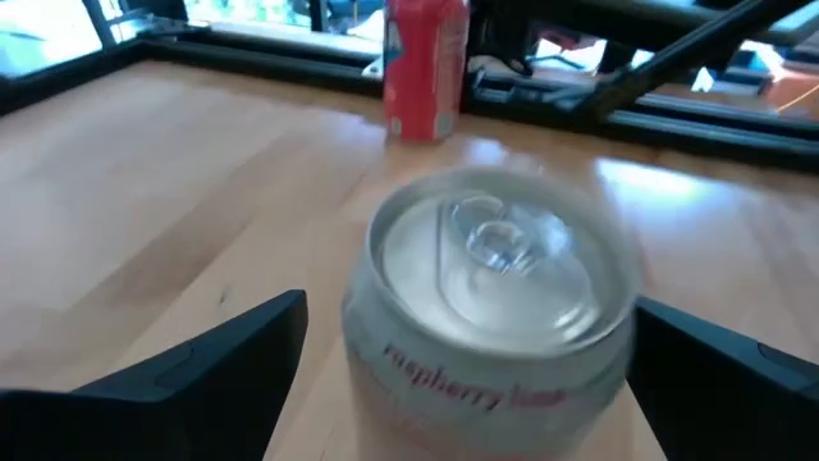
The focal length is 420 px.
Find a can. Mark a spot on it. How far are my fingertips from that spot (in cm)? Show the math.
Where the fingertips would meet: at (451, 307), depth ≈ 11.0 cm
Can: at (428, 23), depth ≈ 28.6 cm
Forward = object depth - fingertip depth = 28.6 - 11.0 = 17.6 cm
Right of the fingertips ≈ 0.0 cm
Down from the fingertips ≈ -16.6 cm
Straight-line distance = √(forward² + right² + down²) = √(17.6² + 0.0² + (-16.6)²) = 24.2 cm
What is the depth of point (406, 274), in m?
0.076
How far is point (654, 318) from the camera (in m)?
0.086
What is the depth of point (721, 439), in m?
0.070
